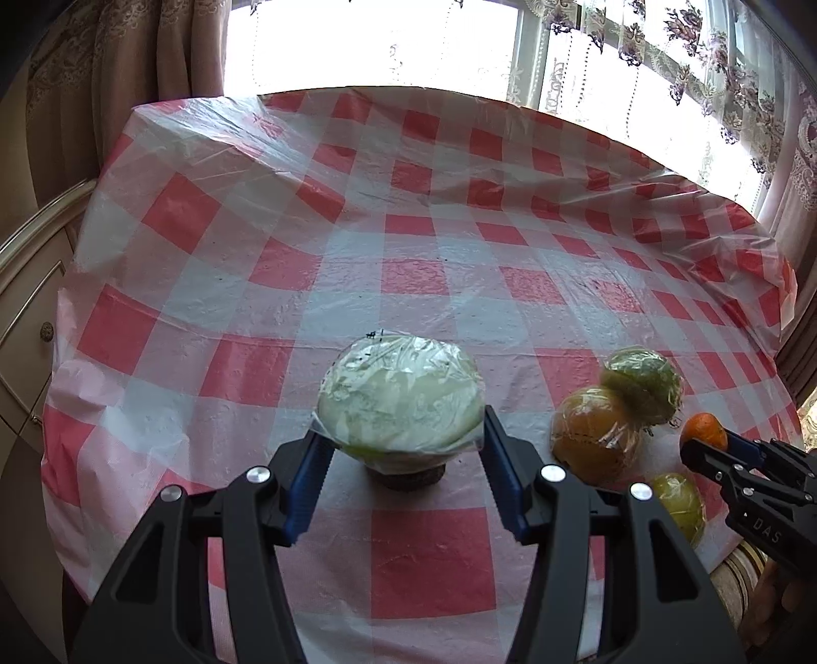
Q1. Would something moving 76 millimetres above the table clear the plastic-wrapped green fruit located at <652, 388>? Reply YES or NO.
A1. YES.

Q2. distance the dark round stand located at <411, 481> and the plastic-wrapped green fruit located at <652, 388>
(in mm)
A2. 138

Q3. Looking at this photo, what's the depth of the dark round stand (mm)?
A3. 136

